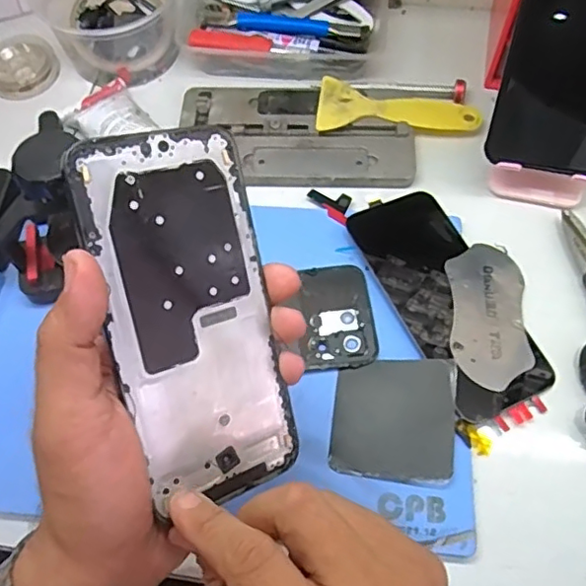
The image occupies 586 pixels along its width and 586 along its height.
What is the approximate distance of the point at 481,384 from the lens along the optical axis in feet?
1.174

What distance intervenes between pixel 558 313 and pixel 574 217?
7.4cm

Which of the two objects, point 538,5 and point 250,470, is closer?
point 250,470

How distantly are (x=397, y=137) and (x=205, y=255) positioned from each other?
246mm

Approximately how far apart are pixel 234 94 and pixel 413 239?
0.625 feet

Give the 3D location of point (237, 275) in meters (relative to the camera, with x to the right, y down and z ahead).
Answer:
(-0.025, -0.008, 0.260)

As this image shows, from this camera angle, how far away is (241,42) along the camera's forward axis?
0.478m

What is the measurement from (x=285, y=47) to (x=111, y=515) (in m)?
0.380

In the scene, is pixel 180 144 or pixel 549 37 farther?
pixel 549 37

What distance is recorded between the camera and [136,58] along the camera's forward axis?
0.492 m

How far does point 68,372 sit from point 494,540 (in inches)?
9.96

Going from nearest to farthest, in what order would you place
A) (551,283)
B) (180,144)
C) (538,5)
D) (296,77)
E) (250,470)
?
(180,144) → (250,470) → (538,5) → (551,283) → (296,77)

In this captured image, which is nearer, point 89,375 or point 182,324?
point 89,375

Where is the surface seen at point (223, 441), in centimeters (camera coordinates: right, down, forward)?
(-3.1, 6.5, 25.9)

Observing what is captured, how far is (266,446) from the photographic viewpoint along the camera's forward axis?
272 mm

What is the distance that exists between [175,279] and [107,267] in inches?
1.12

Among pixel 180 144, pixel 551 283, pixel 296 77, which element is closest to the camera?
pixel 180 144

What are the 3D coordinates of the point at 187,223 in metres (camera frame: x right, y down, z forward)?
(-0.044, -0.029, 0.247)

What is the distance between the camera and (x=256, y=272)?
265 millimetres

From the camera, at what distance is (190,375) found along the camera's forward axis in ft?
0.821

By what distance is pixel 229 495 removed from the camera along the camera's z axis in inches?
10.32

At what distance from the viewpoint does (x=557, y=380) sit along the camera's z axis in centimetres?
36.6

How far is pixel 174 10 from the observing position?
488 millimetres
